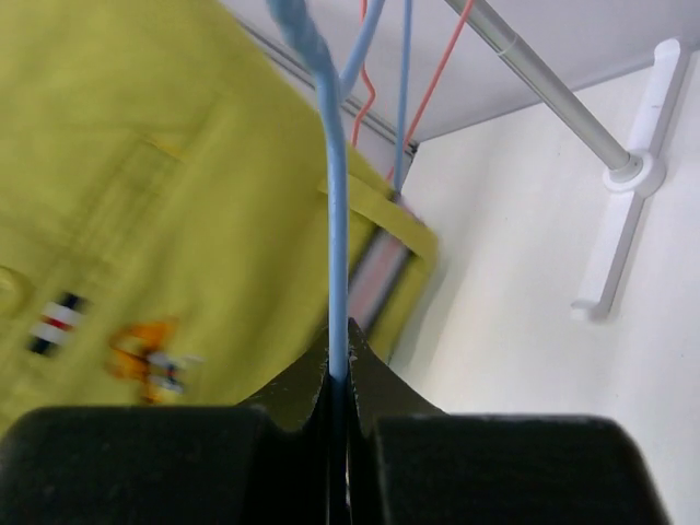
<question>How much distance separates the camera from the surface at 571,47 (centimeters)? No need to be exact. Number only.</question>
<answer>61</answer>
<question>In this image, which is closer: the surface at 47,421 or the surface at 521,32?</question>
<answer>surface at 47,421</answer>
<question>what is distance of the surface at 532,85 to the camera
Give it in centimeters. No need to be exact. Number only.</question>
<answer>41</answer>
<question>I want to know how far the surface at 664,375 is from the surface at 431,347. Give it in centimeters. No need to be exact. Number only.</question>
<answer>33</answer>
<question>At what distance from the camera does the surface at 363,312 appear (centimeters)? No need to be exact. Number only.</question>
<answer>66</answer>
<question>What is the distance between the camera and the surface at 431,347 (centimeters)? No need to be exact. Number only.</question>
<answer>68</answer>
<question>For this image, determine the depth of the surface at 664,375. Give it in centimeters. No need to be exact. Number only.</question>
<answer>40</answer>
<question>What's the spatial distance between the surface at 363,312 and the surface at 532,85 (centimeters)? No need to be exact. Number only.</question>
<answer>38</answer>
